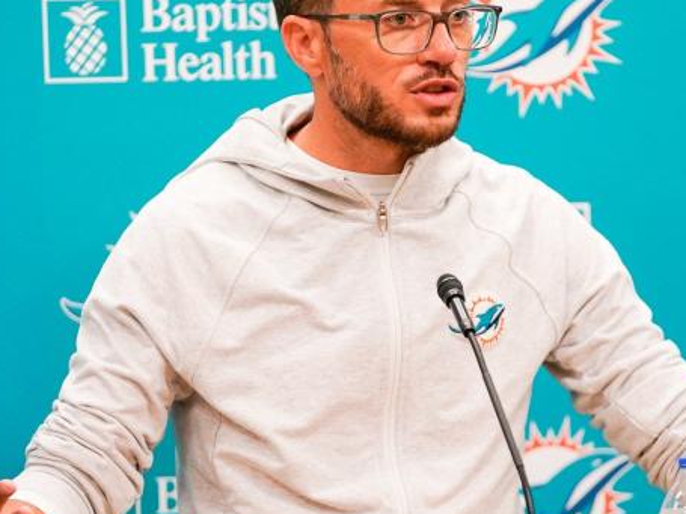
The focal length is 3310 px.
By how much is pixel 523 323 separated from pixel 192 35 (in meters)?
1.02

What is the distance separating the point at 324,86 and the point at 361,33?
0.59 ft

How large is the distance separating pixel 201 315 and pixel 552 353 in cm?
72

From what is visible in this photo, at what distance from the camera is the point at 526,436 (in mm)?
6032

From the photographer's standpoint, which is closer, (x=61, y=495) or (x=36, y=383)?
(x=61, y=495)

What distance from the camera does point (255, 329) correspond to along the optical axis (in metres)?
4.91

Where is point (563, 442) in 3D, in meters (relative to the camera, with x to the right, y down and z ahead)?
(0.41, 0.34, 6.11)

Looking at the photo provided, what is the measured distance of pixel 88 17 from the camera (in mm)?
5789

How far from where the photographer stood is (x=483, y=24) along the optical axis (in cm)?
495

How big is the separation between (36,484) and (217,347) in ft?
1.43

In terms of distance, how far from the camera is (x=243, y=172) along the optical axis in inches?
203

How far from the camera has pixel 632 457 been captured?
5318 millimetres

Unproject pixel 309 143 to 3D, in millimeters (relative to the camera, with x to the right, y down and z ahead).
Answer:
(-52, -179, 5252)

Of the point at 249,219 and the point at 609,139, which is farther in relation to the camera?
the point at 609,139

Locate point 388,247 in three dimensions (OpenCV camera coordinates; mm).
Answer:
(69, -14, 5024)

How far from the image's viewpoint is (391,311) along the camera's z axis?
16.2 ft

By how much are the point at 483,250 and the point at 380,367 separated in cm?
33

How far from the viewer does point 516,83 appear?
19.9 ft

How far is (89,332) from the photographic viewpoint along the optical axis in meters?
4.96

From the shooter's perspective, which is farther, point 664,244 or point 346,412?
point 664,244

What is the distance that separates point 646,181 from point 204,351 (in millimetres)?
1470
